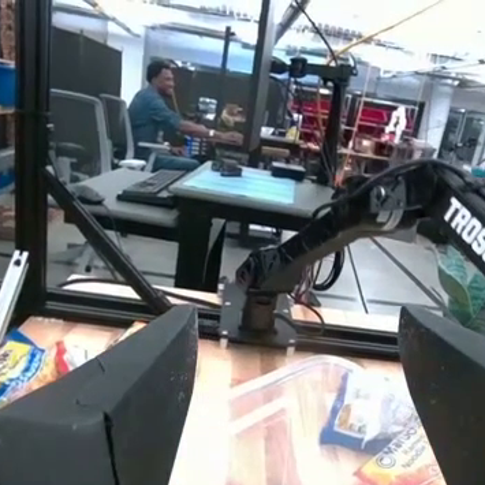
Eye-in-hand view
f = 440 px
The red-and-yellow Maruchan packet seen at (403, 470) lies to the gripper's right.
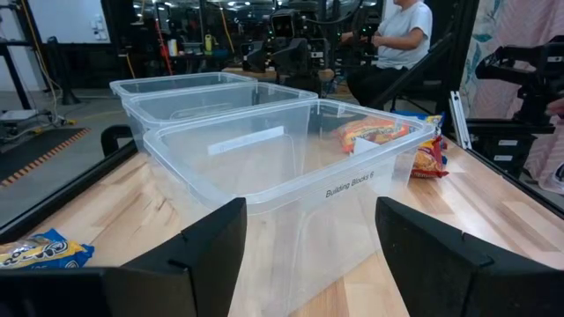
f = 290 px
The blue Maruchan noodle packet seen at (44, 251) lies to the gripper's left.
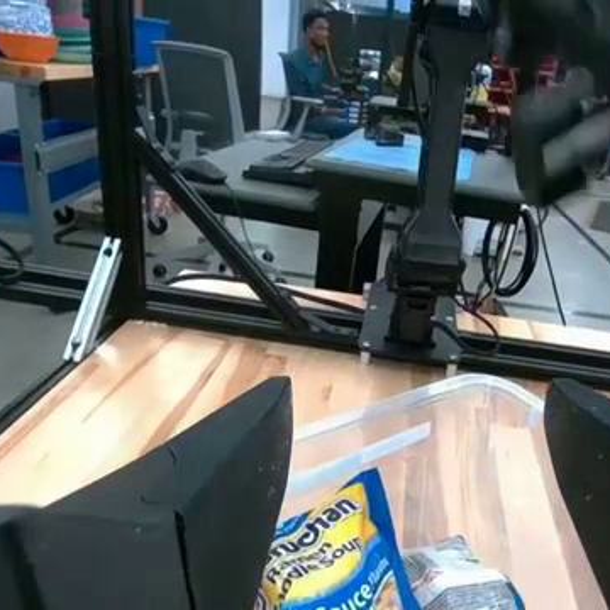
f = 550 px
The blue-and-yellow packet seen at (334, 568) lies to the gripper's left.
